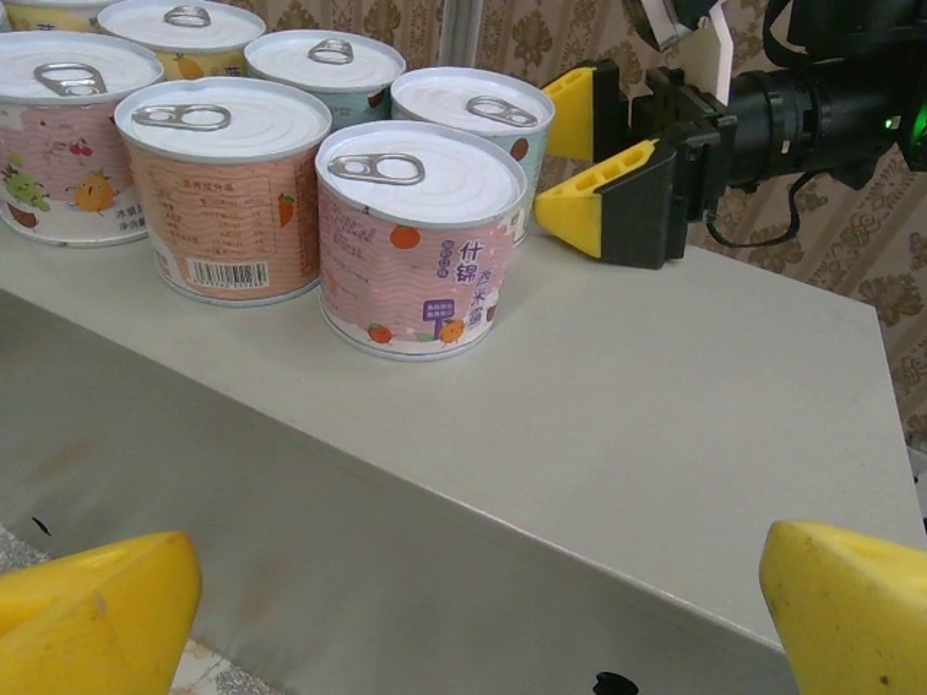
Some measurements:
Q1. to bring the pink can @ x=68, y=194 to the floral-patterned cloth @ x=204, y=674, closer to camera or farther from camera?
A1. farther

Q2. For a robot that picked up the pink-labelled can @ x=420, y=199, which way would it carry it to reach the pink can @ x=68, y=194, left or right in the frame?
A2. left

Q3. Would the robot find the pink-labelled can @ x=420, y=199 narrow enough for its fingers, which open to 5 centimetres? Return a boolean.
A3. false

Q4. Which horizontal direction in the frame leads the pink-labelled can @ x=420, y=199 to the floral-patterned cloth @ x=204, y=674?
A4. left

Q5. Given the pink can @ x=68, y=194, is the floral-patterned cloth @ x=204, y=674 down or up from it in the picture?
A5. down

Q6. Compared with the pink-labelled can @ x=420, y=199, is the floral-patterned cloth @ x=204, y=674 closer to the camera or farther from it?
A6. farther

